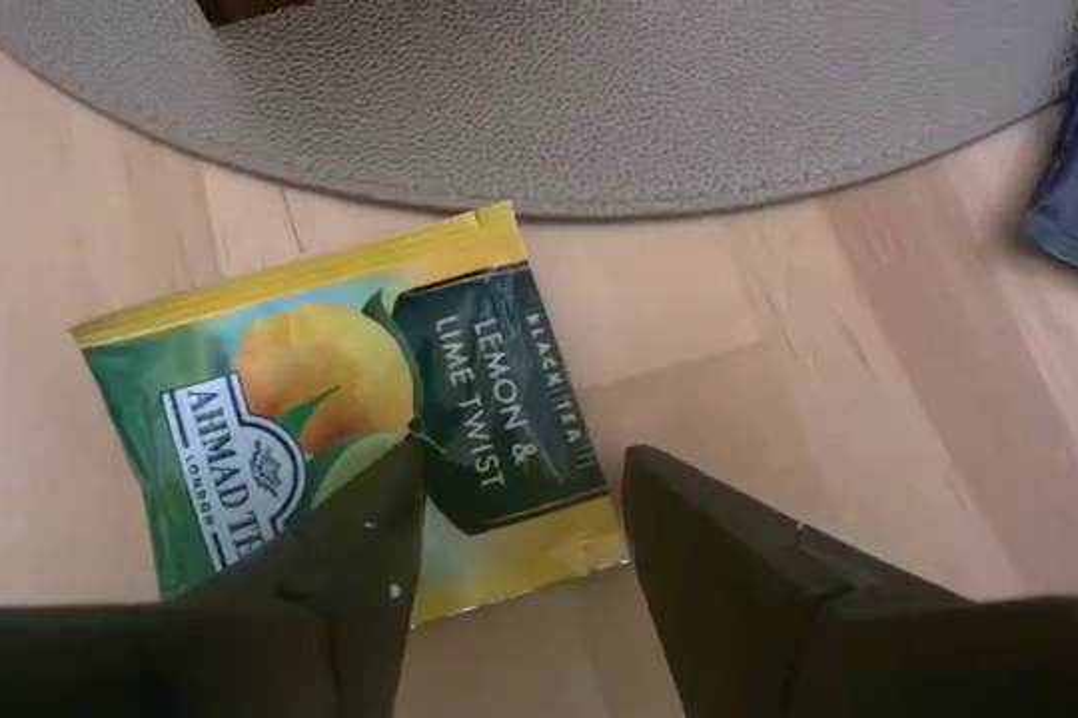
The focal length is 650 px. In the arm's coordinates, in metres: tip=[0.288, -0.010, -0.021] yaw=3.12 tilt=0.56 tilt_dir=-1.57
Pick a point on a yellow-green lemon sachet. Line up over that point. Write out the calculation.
Yellow-green lemon sachet: pixel (366, 439)
Where the gripper would land: (532, 472)
Error right in the image ~ -0.026 m
Error up in the image ~ 0.004 m
Image right, in the arm's axes = (cos(yaw), sin(yaw)) = (cos(3.12), sin(3.12)) = (-1.000, 0.022)
Image up, in the arm's axes = (-sin(yaw), cos(yaw)) = (-0.022, -1.000)
Move = error right * image right + error up * image up = -0.026 * (-1.000, 0.022) + 0.004 * (-0.022, -1.000) = (0.026, -0.005) m
Goal = tip + move = (0.288, -0.010) + (0.026, -0.005) = (0.314, -0.015) m
Length of the move = sqrt(0.026**2 + (-0.005)**2) = 0.026 m
Lined up before the move (within 0.02 m)? 0.026 >= 0.02, so no
